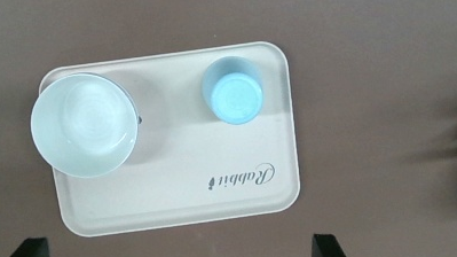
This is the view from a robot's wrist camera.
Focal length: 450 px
Prompt: If this photo were flipped vertically, which side would the bowl near (84,127) be on, left or right?
Response: Left.

Prompt: Assuming grippers parked at each side edge of the image and the closer one picks things up, will the left gripper pick up the bowl near (84,127)?
Response: Yes.

